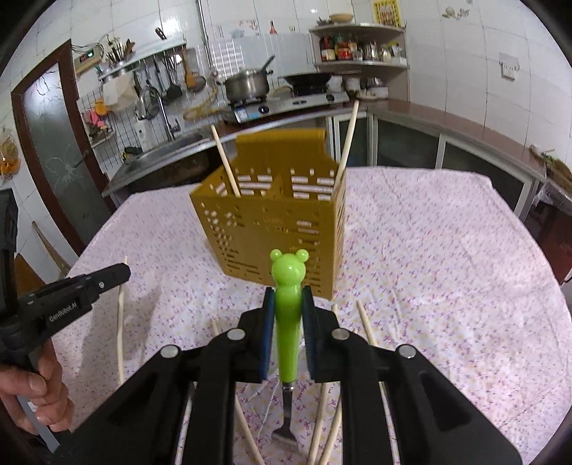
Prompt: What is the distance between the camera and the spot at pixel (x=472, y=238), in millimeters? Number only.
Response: 264

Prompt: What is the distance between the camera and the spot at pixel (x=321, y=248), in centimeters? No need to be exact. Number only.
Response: 20

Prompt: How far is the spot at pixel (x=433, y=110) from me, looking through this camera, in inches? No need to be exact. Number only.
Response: 42

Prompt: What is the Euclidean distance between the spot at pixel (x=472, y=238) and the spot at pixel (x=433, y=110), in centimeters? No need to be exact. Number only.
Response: 137

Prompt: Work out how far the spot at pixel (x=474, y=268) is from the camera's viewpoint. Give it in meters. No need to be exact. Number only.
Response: 0.23

